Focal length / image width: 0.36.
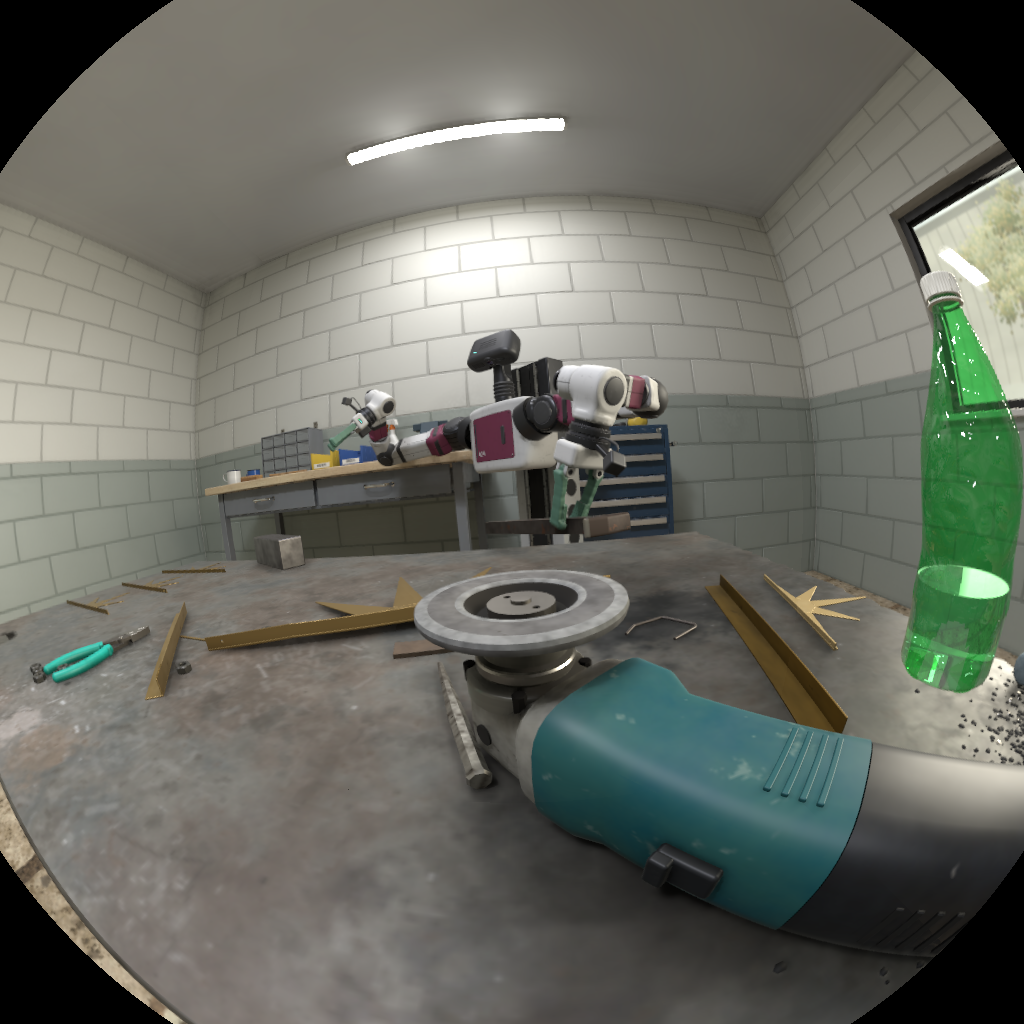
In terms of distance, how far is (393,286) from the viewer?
198.0 centimetres

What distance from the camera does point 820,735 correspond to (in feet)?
0.252

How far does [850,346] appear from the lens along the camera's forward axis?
4.493 feet

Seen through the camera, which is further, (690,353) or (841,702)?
(690,353)

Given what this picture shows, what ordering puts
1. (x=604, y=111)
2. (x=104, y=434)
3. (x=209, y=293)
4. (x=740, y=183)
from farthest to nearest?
(x=209, y=293), (x=740, y=183), (x=104, y=434), (x=604, y=111)

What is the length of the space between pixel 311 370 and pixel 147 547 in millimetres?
1728

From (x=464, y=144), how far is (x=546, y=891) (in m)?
2.519

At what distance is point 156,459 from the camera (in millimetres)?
1773

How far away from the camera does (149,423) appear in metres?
1.680

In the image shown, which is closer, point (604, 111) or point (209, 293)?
point (604, 111)

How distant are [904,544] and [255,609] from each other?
8.361 ft

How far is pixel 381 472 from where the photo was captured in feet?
4.906

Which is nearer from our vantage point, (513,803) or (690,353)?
(513,803)

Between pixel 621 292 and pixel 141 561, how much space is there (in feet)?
11.832

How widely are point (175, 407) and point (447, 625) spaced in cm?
323.2

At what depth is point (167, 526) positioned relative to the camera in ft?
6.147

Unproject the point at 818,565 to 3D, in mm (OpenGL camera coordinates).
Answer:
(2137, -373, -1943)

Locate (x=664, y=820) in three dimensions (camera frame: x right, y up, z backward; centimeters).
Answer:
(4.6, -9.3, -7.8)

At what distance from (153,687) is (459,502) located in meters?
1.314

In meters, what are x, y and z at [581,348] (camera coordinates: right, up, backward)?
(0.400, 0.941, -1.965)

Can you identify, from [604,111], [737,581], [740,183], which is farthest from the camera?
[740,183]

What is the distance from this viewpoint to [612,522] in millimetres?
505

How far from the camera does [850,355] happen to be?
4.566 feet
